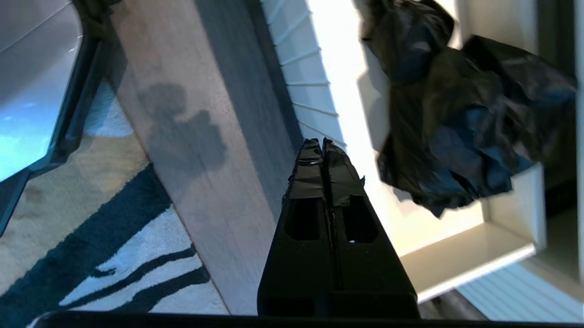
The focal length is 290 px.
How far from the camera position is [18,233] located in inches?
21.52

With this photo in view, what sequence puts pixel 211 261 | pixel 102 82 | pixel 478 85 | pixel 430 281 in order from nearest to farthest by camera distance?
1. pixel 478 85
2. pixel 430 281
3. pixel 102 82
4. pixel 211 261

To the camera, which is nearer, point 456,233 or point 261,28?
point 456,233

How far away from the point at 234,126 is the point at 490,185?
1.480 feet

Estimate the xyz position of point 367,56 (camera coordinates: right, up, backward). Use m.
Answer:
(0.079, 0.117, -0.314)

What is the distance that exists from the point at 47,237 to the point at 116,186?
165 millimetres

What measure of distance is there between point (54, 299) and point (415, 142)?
0.736m

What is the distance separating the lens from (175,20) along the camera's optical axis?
519mm

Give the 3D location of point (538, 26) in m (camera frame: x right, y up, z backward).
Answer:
(0.224, 0.127, -0.265)

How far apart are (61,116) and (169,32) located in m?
0.280

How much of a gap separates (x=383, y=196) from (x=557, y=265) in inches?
8.04

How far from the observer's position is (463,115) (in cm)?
22.3

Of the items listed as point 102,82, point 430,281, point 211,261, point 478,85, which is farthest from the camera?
point 211,261

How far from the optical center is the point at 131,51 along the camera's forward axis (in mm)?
517

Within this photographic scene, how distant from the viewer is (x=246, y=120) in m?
0.588

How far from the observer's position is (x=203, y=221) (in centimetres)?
62.0

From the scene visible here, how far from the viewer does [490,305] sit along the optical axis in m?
0.428

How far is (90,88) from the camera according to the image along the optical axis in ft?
1.133

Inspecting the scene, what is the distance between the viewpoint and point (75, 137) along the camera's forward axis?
35.9 centimetres

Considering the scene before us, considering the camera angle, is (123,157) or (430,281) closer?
(430,281)

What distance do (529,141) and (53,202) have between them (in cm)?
72.6

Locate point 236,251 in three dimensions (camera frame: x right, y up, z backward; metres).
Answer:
(-0.127, -0.192, -0.653)

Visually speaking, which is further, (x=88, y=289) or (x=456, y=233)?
(x=88, y=289)
